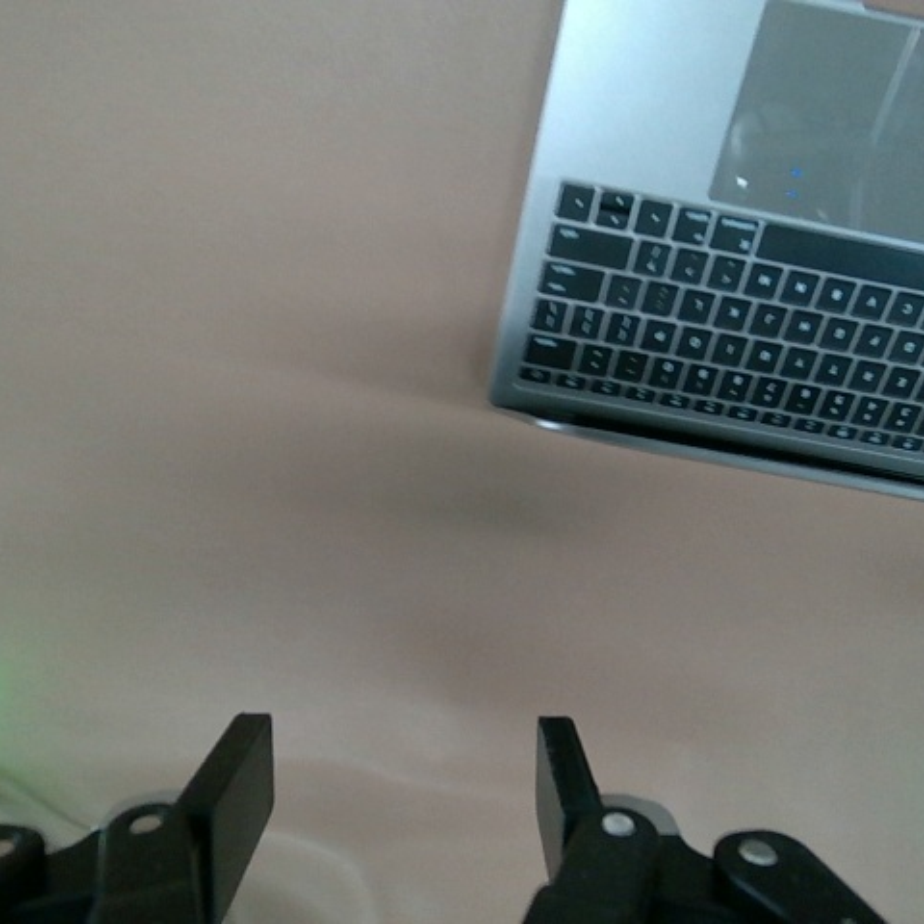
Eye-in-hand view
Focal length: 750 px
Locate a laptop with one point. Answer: column 792, row 328
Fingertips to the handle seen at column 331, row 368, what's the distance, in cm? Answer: I don't see a handle.
